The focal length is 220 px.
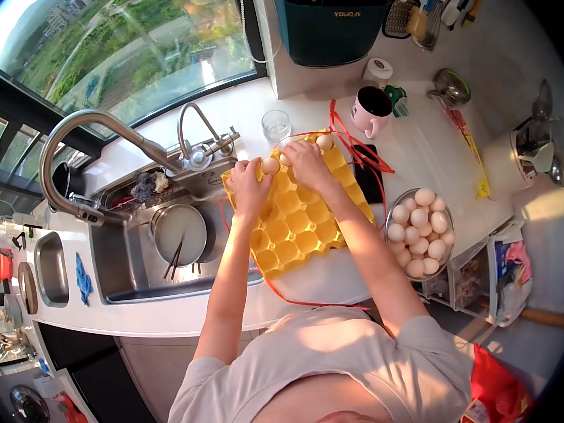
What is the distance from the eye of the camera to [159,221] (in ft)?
2.303

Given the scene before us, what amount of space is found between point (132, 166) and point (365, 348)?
2.970ft

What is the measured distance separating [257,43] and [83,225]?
2.784ft

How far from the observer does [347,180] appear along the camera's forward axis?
501mm

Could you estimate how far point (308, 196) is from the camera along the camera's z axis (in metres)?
0.532

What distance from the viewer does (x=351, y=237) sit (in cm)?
38.8

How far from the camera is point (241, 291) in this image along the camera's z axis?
15.64 inches

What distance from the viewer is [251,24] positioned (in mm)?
376

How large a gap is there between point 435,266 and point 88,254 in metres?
1.067

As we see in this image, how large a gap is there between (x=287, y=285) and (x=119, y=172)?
745 millimetres

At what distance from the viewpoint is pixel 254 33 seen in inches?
16.02

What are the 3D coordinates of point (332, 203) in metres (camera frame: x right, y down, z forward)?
(0.095, -0.015, 0.400)

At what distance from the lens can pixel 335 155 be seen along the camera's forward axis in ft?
1.680

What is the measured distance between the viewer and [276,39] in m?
0.355

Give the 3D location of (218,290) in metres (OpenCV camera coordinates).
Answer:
(-0.117, 0.147, 0.374)

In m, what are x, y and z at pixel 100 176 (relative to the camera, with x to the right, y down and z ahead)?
(-0.682, -0.132, 0.597)

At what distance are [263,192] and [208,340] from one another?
11.96 inches

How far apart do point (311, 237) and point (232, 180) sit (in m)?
0.216
